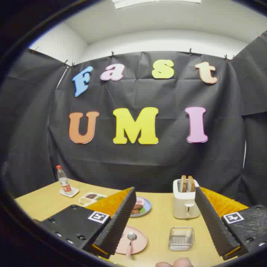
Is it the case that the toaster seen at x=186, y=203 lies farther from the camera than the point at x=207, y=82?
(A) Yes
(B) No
B
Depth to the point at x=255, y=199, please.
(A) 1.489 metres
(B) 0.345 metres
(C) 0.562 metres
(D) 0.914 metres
B
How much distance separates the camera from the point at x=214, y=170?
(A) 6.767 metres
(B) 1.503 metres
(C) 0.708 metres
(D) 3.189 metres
C
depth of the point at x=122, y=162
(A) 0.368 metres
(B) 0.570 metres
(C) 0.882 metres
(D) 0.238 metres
C
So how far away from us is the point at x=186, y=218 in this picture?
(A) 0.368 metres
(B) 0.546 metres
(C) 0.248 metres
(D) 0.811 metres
A
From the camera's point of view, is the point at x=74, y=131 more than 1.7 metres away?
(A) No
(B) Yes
A
